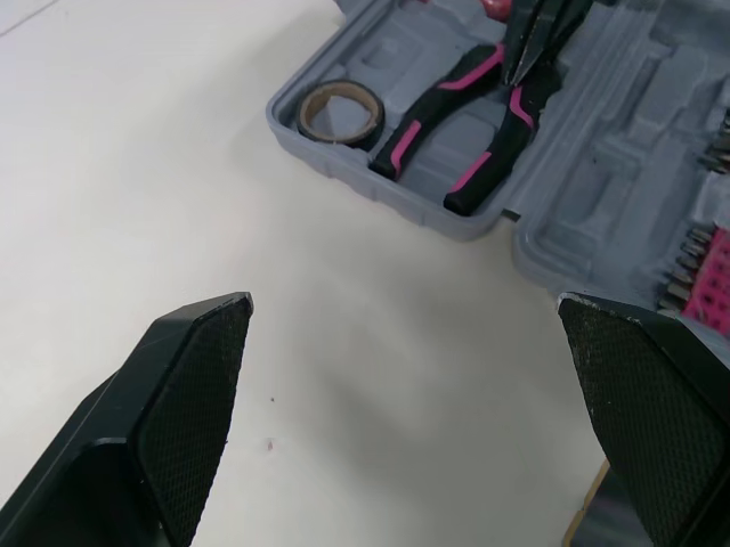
### For a 2 centimetres opening, is the tape roll narrow enough?
No

